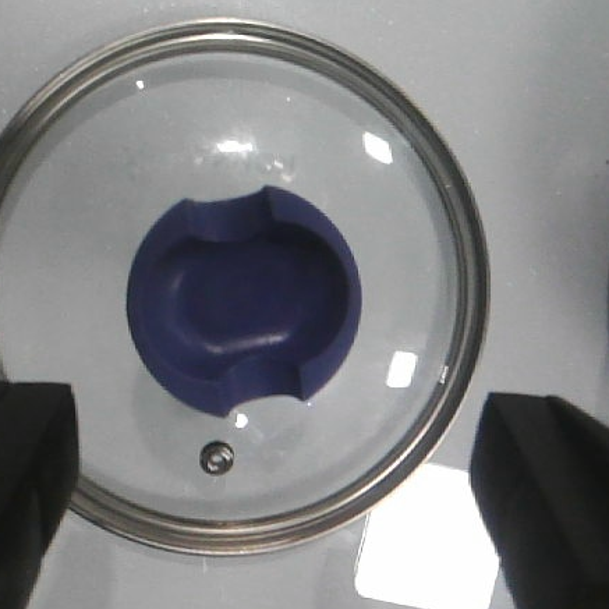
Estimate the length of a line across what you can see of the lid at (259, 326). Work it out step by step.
Physical size ≈ 17.9 cm
Endpoints: (57, 75), (391, 490)
Size in pixels = √((391 - 57)² + (490 - 75)²) = 533 px
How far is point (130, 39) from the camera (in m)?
0.23
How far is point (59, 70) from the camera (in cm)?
23.0
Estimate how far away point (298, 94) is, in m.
0.24
